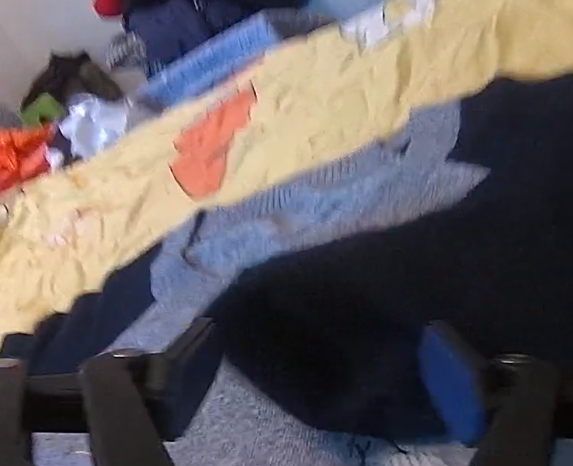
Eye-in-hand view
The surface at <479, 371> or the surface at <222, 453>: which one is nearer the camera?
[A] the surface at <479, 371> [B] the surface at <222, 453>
A
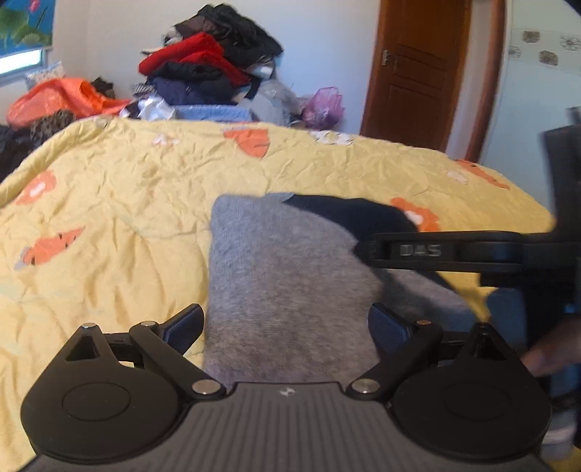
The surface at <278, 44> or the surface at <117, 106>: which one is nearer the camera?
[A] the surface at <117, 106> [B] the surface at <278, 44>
A
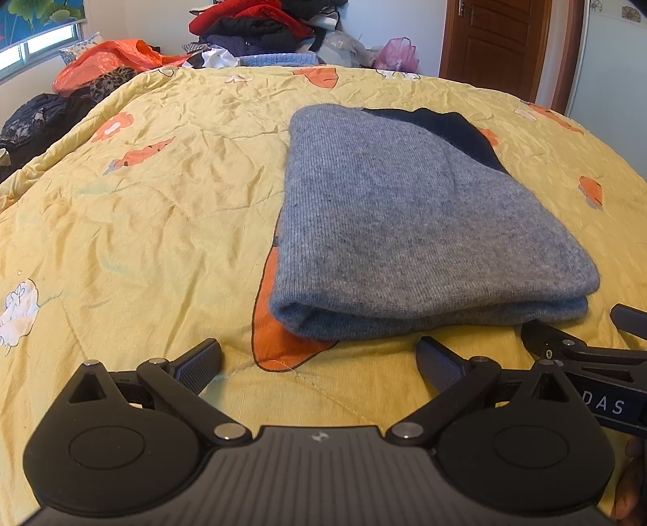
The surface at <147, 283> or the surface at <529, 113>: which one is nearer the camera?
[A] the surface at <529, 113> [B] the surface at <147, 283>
B
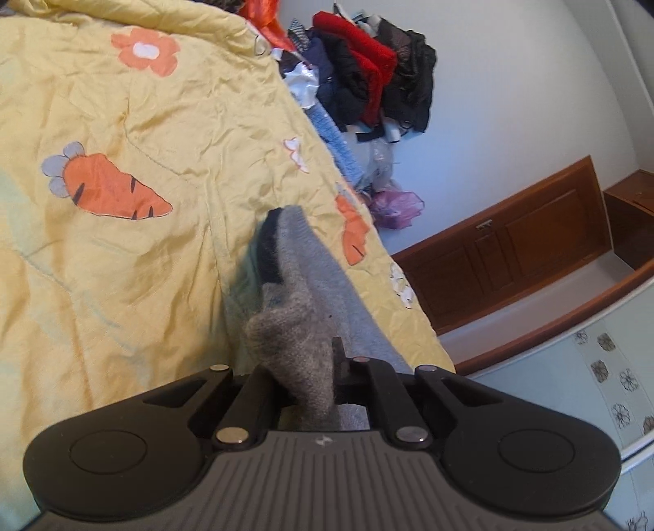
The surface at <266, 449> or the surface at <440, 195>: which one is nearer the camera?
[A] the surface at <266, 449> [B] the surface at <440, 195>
A
